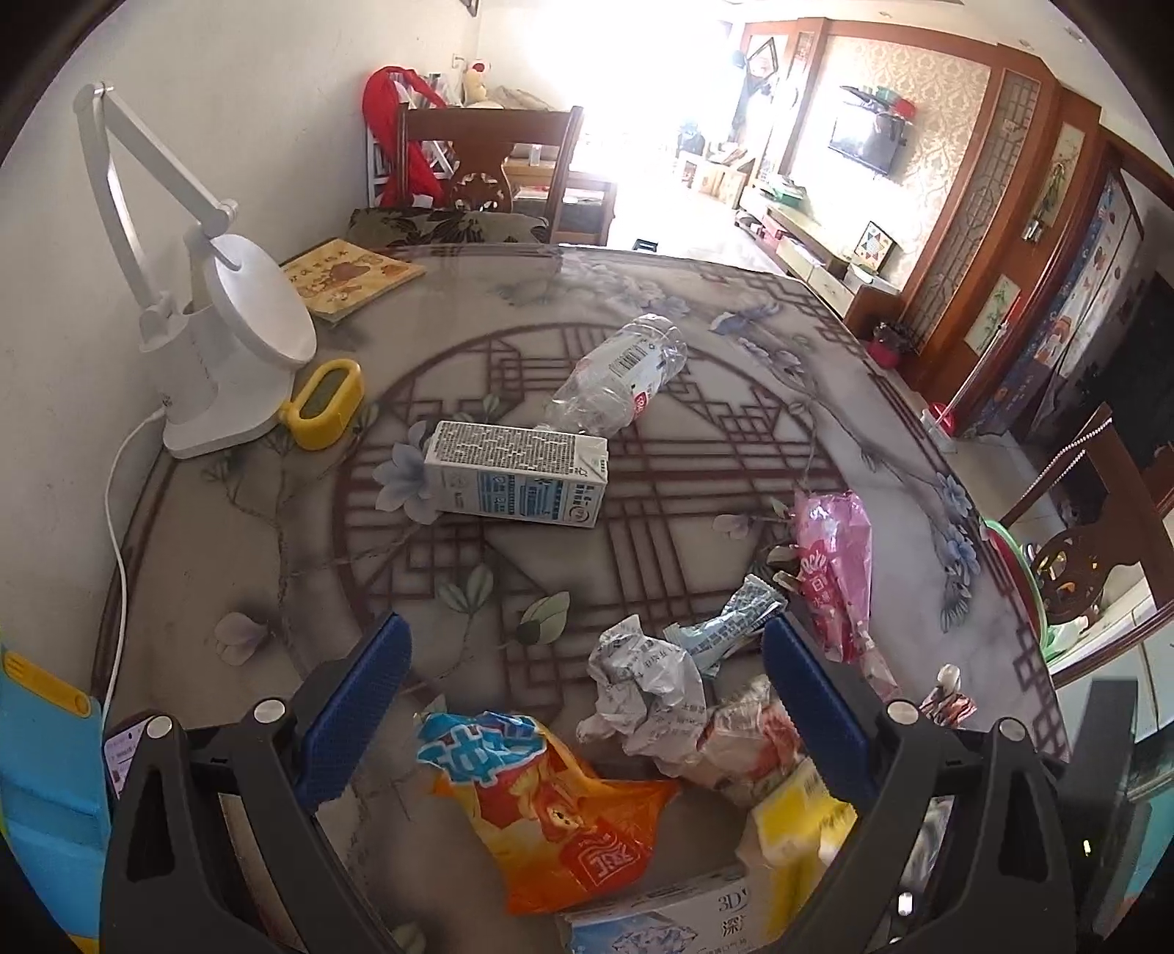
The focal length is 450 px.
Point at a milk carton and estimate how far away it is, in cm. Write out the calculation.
Pixel: (518, 472)
Edges: (423, 464), (606, 484)
Apparent size = sqrt((606 - 423)^2 + (484 - 464)^2) = 184 px
True size: about 10.9 cm
Depth = focal length * true size / apparent size = 450 * 10.9 / 184 = 26.7 cm
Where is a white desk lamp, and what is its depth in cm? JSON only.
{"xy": [221, 323], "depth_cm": 25.8}
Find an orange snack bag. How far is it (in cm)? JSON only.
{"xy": [551, 808], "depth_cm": 15.6}
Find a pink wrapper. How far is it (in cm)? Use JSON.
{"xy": [837, 573], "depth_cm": 24.3}
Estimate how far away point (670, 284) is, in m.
0.564
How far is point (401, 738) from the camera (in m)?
0.202
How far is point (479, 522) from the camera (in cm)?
29.3
